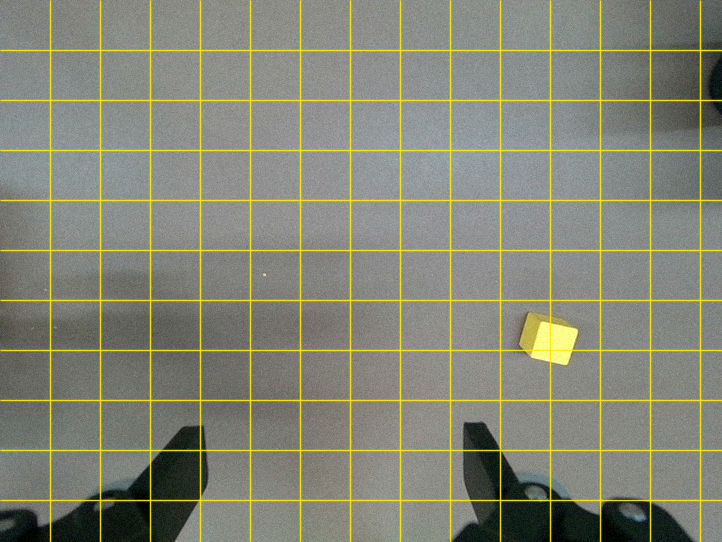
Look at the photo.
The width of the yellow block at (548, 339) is 0.067 meters.
